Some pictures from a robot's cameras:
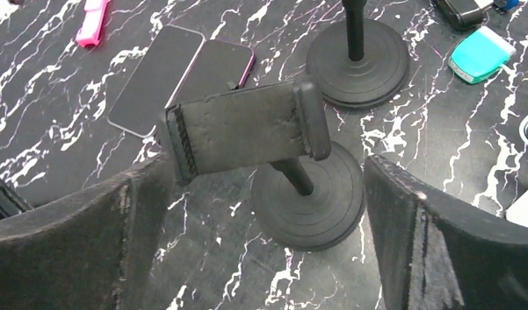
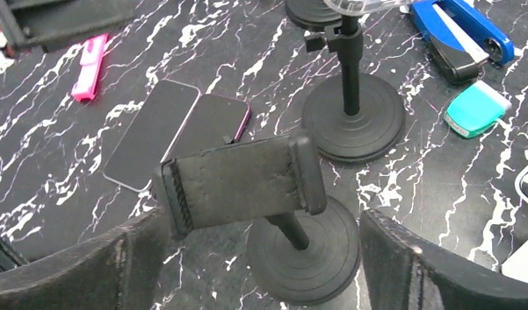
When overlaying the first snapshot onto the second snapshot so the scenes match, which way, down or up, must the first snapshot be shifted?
Down.
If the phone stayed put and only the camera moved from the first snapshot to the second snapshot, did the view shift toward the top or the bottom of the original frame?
The top.
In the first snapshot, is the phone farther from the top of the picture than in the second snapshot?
No.
